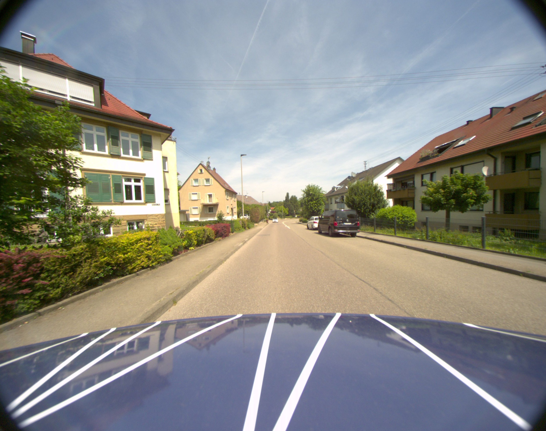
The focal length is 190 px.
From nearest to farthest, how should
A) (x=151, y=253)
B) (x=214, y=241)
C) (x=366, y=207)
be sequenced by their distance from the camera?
1. (x=151, y=253)
2. (x=214, y=241)
3. (x=366, y=207)

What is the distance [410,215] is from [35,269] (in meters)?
21.4

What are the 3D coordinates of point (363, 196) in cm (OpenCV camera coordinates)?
(986, -230, 2104)

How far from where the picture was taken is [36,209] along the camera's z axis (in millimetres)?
3077

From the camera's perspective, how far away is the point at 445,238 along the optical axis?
354 inches

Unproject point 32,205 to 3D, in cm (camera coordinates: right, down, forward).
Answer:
(-439, -21, 348)

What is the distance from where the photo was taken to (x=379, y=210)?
21.8 m

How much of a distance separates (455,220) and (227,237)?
19754 millimetres

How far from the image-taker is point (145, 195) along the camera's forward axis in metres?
13.5

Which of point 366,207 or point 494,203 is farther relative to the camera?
point 366,207

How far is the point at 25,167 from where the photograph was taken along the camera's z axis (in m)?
2.86

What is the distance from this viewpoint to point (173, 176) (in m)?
18.1

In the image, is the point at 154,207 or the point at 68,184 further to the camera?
the point at 154,207

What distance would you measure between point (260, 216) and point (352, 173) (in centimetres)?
2418

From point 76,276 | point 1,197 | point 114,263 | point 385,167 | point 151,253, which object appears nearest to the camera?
point 1,197

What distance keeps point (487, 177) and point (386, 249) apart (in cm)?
1119

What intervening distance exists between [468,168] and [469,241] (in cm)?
1037

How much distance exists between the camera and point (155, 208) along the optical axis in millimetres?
13984

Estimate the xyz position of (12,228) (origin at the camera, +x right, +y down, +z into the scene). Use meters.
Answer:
(-3.85, 0.15, 2.82)

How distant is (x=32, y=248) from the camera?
3284 mm

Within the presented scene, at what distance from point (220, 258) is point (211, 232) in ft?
10.3

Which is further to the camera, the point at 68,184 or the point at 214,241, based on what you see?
the point at 214,241

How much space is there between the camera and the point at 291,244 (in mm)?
11145
